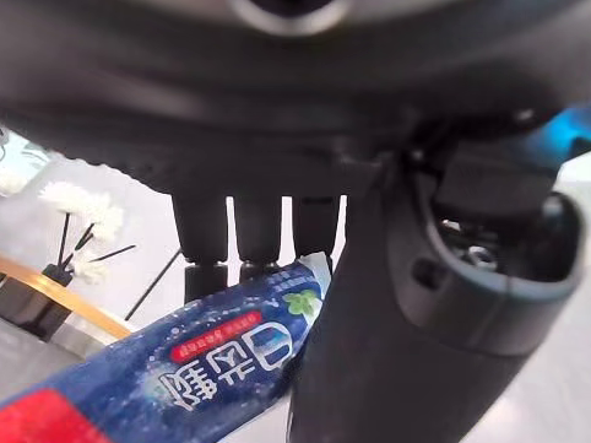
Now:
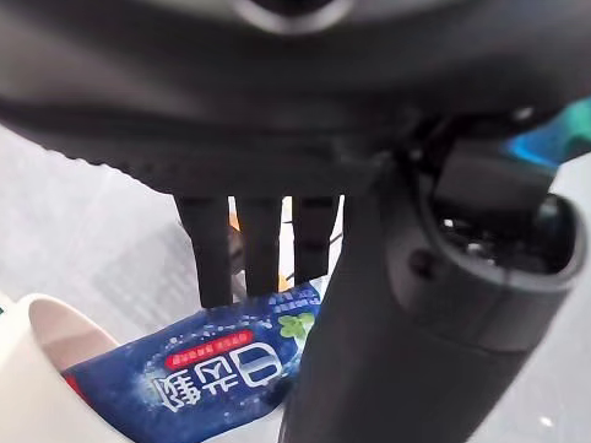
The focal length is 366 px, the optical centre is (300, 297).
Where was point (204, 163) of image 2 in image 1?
on the gripper
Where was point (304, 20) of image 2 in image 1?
moved
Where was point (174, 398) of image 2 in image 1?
on the gripper
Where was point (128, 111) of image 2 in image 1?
on the gripper
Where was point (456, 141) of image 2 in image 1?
on the gripper
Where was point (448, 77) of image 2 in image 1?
on the gripper
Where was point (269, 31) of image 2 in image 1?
on the gripper
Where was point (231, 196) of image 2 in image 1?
on the gripper
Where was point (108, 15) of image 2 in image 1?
on the gripper
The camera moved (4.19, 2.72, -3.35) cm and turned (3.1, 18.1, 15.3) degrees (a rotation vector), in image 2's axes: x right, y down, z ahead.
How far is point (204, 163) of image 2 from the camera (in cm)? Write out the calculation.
In image 1: it moves with the camera, so can't triangulate
Estimated depth ≈ 5.2 cm
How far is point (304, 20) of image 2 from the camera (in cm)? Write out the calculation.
In image 1: it moved, so can't triangulate
Estimated depth ≈ 3.8 cm
